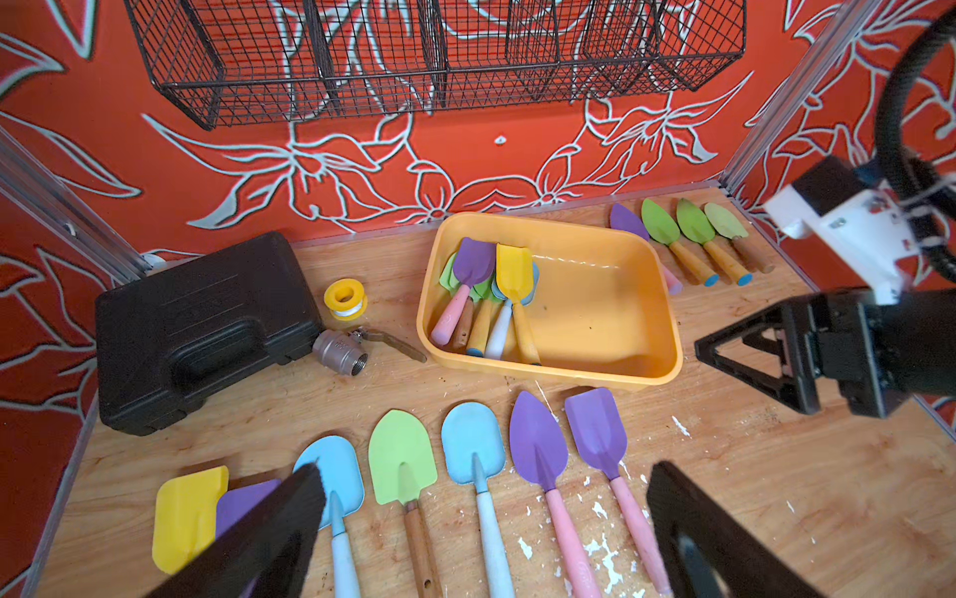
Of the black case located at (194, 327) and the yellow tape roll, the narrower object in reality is the yellow tape roll.
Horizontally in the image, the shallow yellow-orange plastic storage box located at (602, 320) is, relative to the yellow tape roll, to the right.
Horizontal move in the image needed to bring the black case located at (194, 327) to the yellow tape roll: right.
